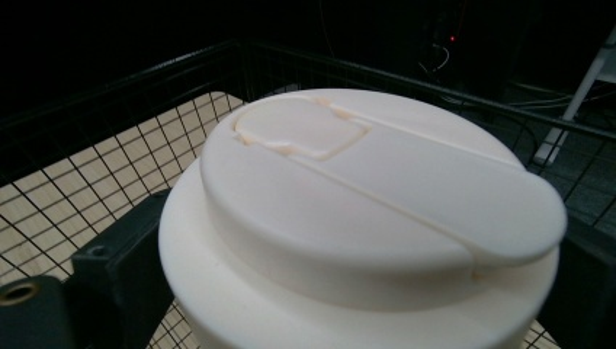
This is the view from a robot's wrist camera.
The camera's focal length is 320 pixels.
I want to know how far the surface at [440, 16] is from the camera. About 1.437 meters.
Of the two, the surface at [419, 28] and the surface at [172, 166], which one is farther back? The surface at [419, 28].
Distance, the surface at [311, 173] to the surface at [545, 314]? About 0.063 meters.
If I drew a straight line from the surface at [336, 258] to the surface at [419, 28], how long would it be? About 1.471 meters.
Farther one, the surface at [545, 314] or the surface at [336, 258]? The surface at [545, 314].
